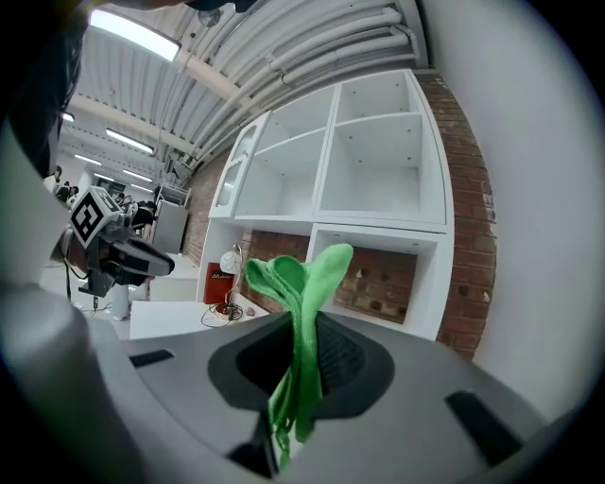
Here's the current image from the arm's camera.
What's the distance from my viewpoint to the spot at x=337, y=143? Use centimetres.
approx. 39.8 cm
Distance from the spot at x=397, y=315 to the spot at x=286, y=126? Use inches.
approx. 43.2 in
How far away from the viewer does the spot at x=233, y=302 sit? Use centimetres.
approx. 82.8 cm
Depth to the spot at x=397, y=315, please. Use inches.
approx. 17.5 in
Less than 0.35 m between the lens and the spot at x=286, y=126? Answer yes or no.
no
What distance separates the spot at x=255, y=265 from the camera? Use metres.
approx. 0.114 m
